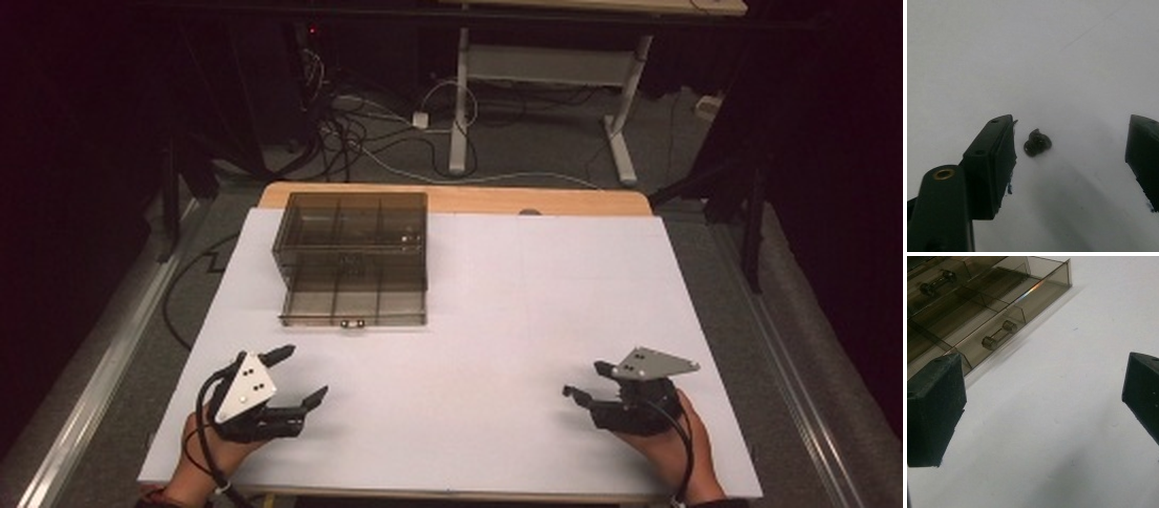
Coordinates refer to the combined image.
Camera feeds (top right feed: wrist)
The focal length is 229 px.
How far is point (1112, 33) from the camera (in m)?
0.198
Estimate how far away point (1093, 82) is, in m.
0.168
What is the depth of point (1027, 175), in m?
0.130
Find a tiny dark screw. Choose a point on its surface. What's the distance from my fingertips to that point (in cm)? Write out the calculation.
Where the fingertips would meet: at (1070, 139), depth ≈ 11.2 cm
Tiny dark screw: at (1036, 143), depth ≈ 13.6 cm
Forward = object depth - fingertip depth = 13.6 - 11.2 = 2.4 cm
Right of the fingertips ≈ -1.8 cm
Down from the fingertips ≈ 0.4 cm
Total distance = sqrt(forward^2 + right^2 + down^2) = sqrt(2.4^2 + (-1.8)^2 + 0.4^2) = 3.0 cm
